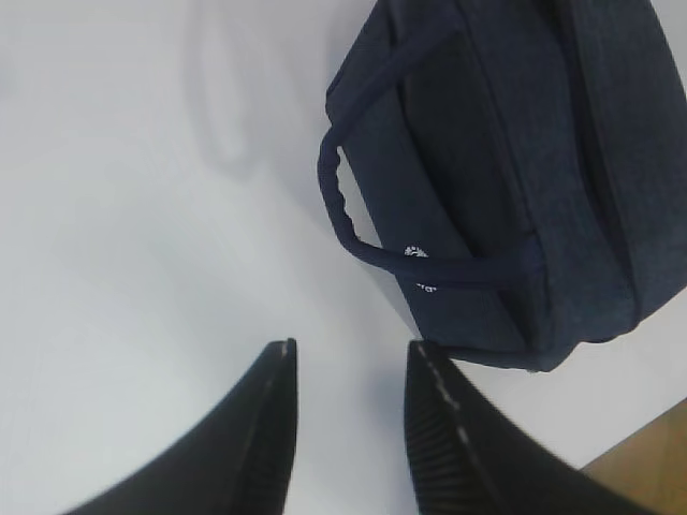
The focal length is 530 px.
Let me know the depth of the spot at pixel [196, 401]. 373 millimeters
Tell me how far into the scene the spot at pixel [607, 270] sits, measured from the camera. 212 millimeters
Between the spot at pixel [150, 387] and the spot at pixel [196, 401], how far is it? 33 millimeters
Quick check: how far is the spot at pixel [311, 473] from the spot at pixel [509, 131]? 292 millimeters
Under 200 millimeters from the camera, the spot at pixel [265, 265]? nope
